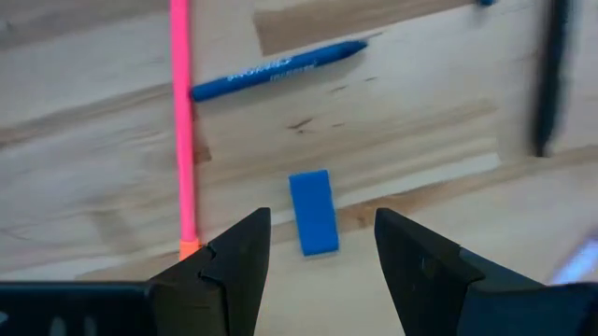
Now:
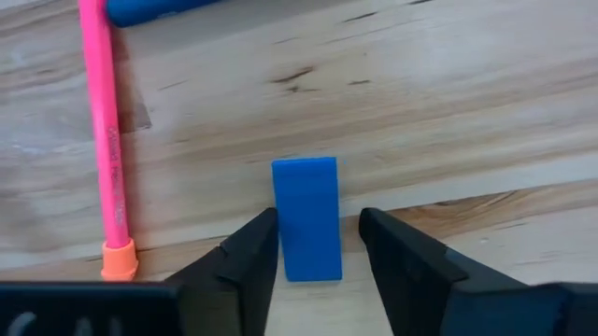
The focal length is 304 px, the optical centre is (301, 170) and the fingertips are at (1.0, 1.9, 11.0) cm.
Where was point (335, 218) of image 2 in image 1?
[331, 210]
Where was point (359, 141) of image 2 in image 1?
[341, 159]
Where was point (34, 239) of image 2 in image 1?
[123, 244]
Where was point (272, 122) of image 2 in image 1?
[288, 152]
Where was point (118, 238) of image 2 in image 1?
[190, 235]
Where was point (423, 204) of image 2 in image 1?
[386, 196]
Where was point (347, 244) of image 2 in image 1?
[340, 227]
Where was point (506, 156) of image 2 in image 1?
[434, 160]
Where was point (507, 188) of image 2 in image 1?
[437, 180]
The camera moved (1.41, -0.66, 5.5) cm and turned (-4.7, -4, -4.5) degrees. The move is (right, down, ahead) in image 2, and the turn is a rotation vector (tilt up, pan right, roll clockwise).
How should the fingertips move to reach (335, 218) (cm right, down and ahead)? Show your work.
Same point in image 1: (331, 210)
Lens distortion: small
With the camera's turn undone = (331, 210) rotated by (4.7, 4, 4.5) degrees = (350, 188)
Parallax in y = 188 − 218 = -30 px
Pixels from centre = 188 − 170 = 18 px
Depth = (focal length × move down − pixels from centre × move ahead) / parallax = (304 × (-0.66) − 18 × 5.5) / (-30) = (-200.64 − 99) / (-30) = -299.64 / (-30) = 10.0 cm
Right of the camera = (x − centre x) × depth / focal length = (335 − 301) × 10.0 / 304 = 1.1 cm
Down from the camera = (y − centre y) × depth / focal length = (218 − 170) × 10.0 / 304 = 1.6 cm
Offset = (right, down, depth) − fingertips = (1.1, 1.6, 10.0) − (1.0, 1.9, 11.0) = (0.1, -0.3, -1.0) cm
Between the fingers? yes
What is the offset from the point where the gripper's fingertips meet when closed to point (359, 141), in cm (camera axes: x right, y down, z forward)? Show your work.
Same point in image 1: (341, 159)
Lens distortion: small
With the camera's turn undone = (341, 159) rotated by (4.7, 4, 4.5) degrees = (365, 138)
Parallax in x = 365 − 359 = 6 px, too small to triangulate
Depth ≈ 9.1 cm
Right of the camera = (x − centre x) × depth / focal length = (359 − 301) × 9.1 / 304 = 1.7 cm
Down from the camera = (y − centre y) × depth / focal length = (141 − 170) × 9.1 / 304 = -0.9 cm
Offset = (right, down, depth) − fingertips = (1.7, -0.9, 9.1) − (1.0, 1.9, 11.0) = (0.7, -2.8, -1.9) cm
Between the fingers? no
